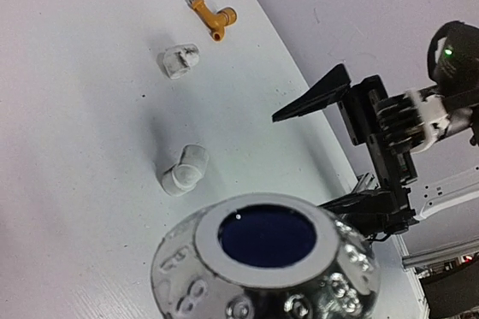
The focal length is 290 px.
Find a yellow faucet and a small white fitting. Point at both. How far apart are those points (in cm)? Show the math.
Yellow faucet: pixel (227, 16), depth ≈ 53.4 cm
Small white fitting: pixel (180, 180), depth ≈ 32.9 cm
Difference across the image ≈ 30.9 cm
Depth difference = 53.4 − 32.9 = 20.5 cm
Total distance = √(difference across the image² + depth difference²) = √(30.9² + 20.5²) = 37.1 cm
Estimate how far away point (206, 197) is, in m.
0.39
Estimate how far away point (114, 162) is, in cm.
30.8
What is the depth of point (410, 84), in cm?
64.0
